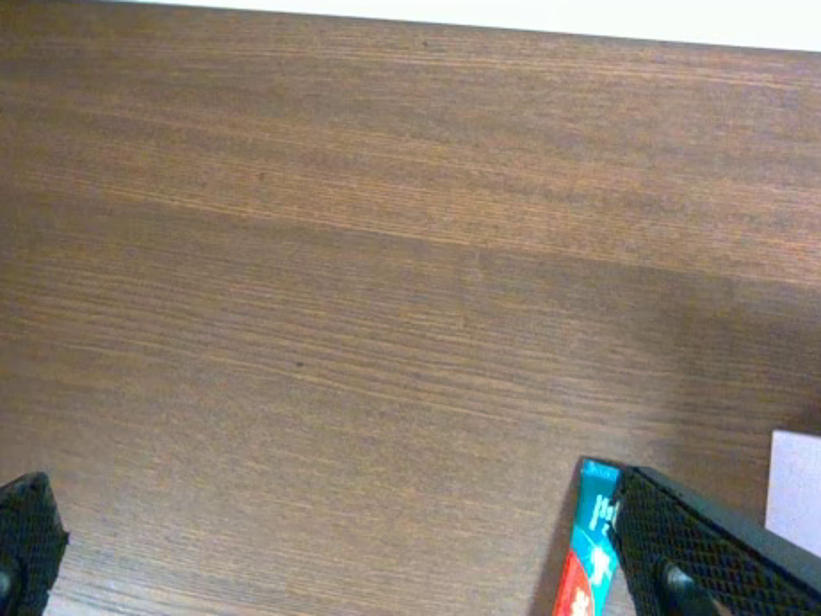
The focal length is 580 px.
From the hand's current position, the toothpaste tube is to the right.
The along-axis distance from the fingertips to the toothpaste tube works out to 15 cm.
